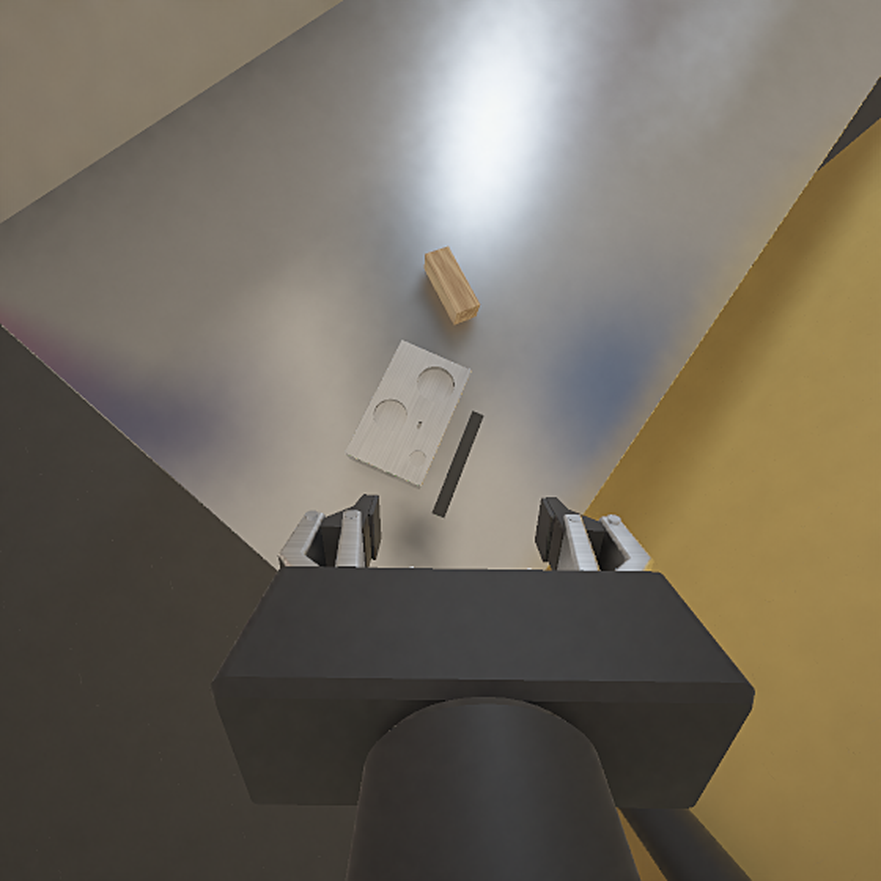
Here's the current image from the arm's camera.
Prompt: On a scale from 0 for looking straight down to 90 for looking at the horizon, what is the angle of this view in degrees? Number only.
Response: 14

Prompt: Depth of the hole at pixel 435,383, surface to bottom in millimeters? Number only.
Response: 9

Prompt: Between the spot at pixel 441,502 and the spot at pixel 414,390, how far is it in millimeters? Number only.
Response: 142

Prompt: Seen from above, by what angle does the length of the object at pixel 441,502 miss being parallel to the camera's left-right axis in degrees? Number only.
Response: 68

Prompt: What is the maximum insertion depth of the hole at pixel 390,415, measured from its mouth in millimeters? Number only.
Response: 6

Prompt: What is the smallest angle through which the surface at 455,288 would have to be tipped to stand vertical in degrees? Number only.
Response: 89

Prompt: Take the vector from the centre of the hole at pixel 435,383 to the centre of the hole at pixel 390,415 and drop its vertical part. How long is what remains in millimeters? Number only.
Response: 68

